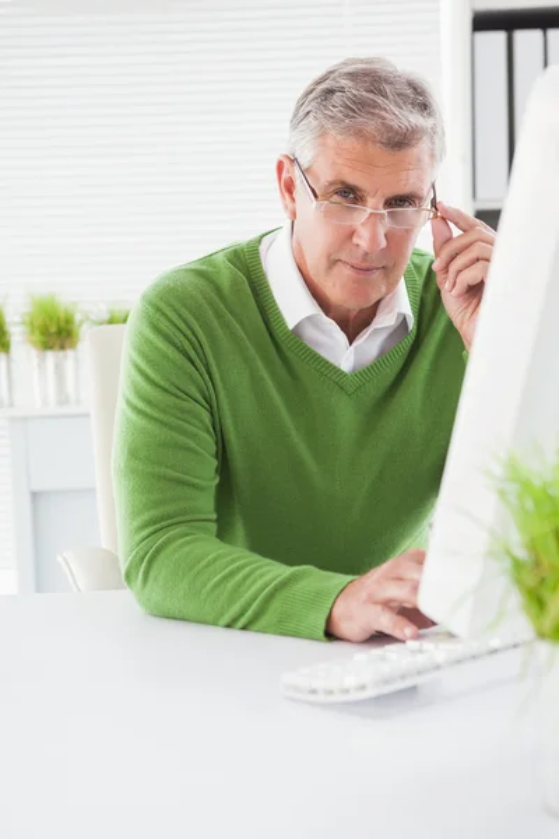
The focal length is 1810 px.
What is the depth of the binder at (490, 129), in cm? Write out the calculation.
Edge pixels: (489, 31), (491, 201)
Real size: about 27.6 cm
Apparent size = sqrt((491 - 489)^2 + (201 - 31)^2) = 170 px
Distance = focal length * real size / apparent size = 1810 * 27.6 / 170 = 293.9 cm
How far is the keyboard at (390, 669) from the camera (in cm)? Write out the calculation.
Edge pixels: (305, 701), (527, 635)
Real size: about 17.3 cm
Apparent size = sqrt((527 - 305)^2 + (701 - 635)^2) = 232 px
Distance = focal length * real size / apparent size = 1810 * 17.3 / 232 = 135.0 cm
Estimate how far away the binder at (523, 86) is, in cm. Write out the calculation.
Edge pixels: (515, 31), (516, 140)
Real size: about 17.7 cm
Apparent size = sqrt((516 - 515)^2 + (140 - 31)^2) = 109 px
Distance = focal length * real size / apparent size = 1810 * 17.7 / 109 = 293.9 cm
